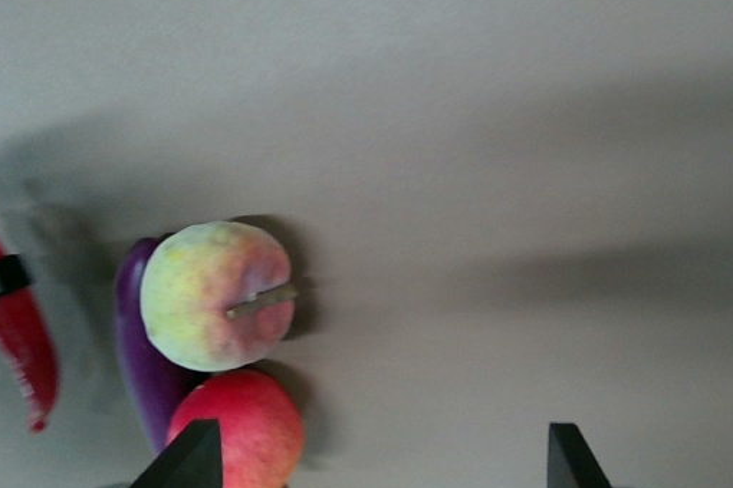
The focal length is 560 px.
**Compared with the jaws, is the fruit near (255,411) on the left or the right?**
Left.

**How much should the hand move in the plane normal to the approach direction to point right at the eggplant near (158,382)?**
14.9 cm left and 5.0 cm down.

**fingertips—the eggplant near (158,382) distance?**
22.8 cm.

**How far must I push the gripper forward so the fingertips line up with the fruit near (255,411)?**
14.0 cm.

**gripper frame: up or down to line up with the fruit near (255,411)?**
Down.

